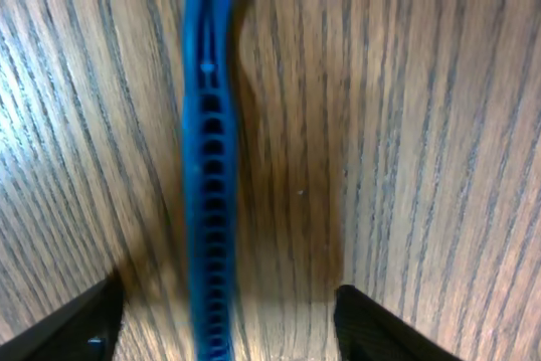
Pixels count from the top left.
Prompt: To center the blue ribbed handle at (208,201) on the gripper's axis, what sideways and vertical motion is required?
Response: 0.004 m left, then 0.031 m up.

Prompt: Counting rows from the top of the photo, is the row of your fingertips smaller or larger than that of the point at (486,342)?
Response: Smaller.

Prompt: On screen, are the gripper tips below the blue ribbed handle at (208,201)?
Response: Yes.

